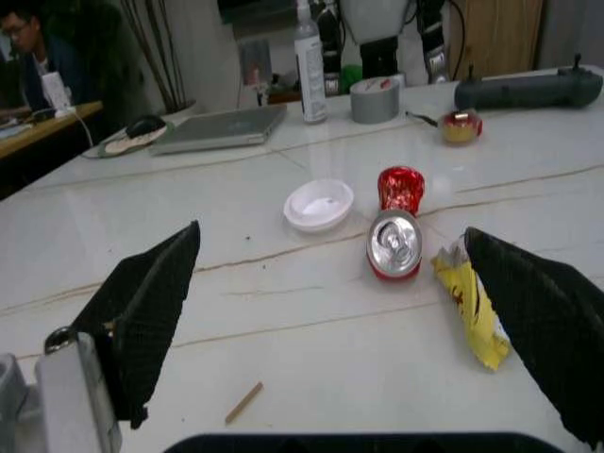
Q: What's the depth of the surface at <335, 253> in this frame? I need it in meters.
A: approx. 0.363 m
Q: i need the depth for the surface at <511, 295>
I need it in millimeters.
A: approx. 94 mm
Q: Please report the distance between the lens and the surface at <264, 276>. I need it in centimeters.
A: approx. 35.6 cm
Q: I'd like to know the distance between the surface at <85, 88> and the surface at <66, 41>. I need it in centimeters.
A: approx. 38.7 cm
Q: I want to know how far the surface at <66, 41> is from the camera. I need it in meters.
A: approx. 2.207 m
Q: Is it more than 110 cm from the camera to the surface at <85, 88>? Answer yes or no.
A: yes
